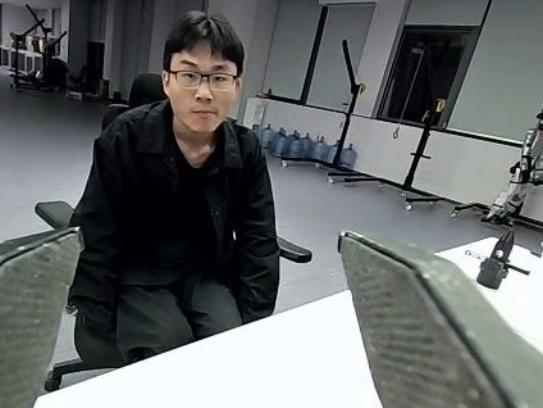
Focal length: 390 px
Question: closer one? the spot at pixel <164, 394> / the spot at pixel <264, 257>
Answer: The spot at pixel <164, 394>.

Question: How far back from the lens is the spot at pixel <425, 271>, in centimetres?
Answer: ~7.0 centimetres.

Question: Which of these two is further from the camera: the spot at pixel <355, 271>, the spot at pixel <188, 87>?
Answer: The spot at pixel <188, 87>.

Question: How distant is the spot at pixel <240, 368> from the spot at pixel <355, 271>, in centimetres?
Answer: ~44.5 centimetres.

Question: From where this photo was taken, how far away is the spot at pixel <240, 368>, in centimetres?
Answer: ~48.7 centimetres.

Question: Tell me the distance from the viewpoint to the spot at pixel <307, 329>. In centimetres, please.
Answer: ~61.2 centimetres.

